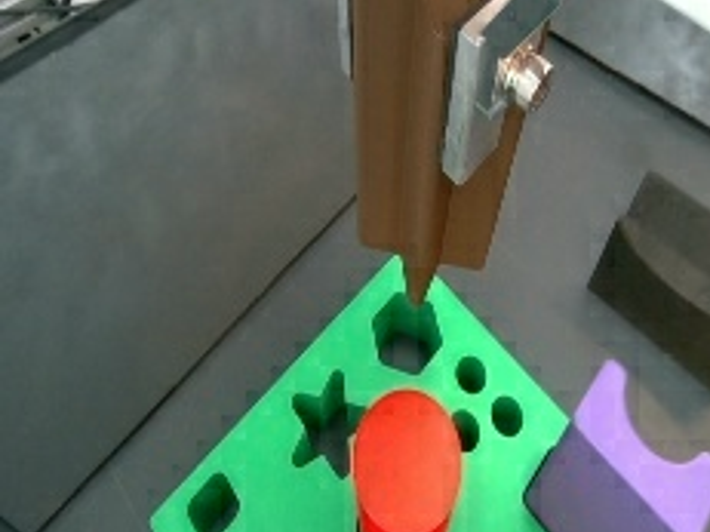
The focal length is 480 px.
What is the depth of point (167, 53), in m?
0.388
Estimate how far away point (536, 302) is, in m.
0.429
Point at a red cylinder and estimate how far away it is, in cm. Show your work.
Pixel: (407, 450)
Opposite edges: (358, 488), (456, 488)
Apparent size = 456 - 358 = 98 px
Actual size ~ 4.3 cm
Depth = focal length * actual size / apparent size = 480 * 4.3 / 98 = 21.1 cm
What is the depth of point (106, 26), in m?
0.365
